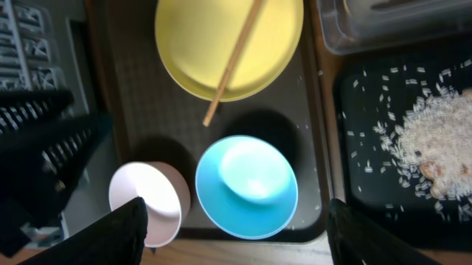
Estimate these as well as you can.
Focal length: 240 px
Query: Horizontally in the photo, is the path from the light blue bowl @ column 248, row 203 to the small white bowl @ column 150, row 180 to the right or to the left?
Result: left
Query: Down or up in the picture: which way must the small white bowl @ column 150, row 180 go to end up at the black tray @ column 420, row 227?
Result: down
Query: From the camera's view, does the black tray @ column 420, row 227 sit to the right or to the left of the light blue bowl @ column 248, row 203?
Result: right
